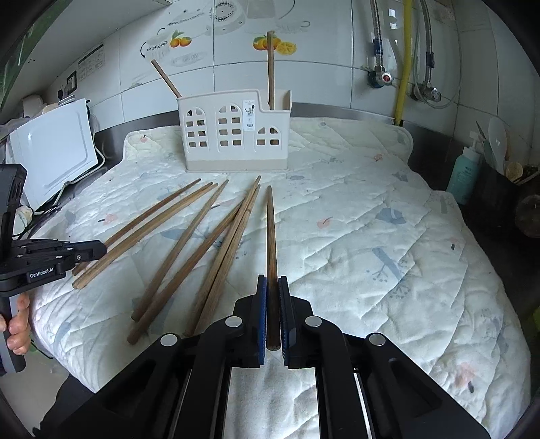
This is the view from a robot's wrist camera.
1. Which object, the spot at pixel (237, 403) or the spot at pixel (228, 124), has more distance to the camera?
spot at pixel (228, 124)
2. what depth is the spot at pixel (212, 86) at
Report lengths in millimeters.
416
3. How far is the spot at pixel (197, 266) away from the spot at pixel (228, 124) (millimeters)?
238
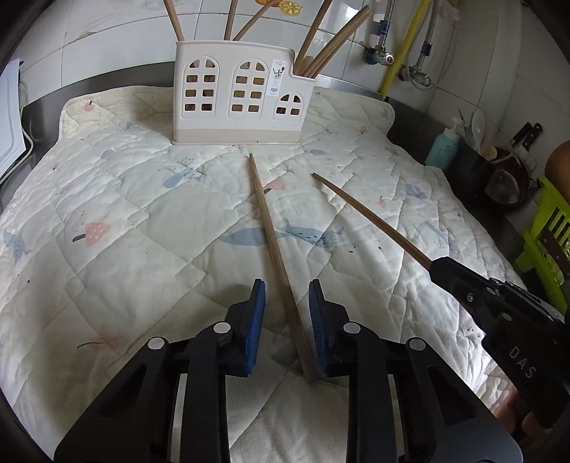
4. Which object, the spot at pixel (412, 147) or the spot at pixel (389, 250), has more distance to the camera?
spot at pixel (412, 147)
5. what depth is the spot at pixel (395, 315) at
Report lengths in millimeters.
136
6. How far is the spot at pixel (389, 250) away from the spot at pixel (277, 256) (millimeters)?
105
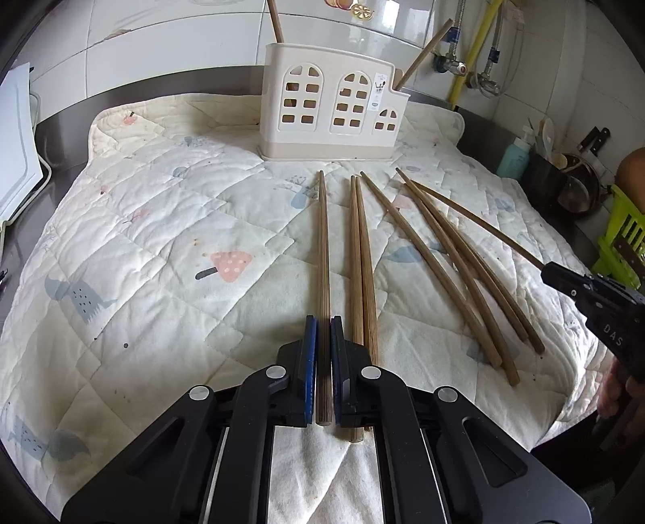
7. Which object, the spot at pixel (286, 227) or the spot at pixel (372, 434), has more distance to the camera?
spot at pixel (286, 227)
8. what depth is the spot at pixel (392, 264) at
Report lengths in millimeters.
177
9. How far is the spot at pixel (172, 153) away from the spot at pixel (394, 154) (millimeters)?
335
